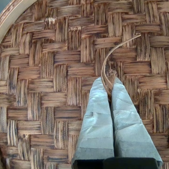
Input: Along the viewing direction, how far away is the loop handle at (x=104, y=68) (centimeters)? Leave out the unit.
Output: 15.0
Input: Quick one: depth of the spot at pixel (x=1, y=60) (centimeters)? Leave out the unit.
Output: 17.4
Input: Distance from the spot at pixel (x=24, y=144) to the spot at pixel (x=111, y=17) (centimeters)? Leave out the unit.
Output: 16.3
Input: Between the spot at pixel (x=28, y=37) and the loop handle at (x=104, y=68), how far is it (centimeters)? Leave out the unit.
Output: 9.4
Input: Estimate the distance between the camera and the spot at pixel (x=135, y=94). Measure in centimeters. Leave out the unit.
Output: 14.7
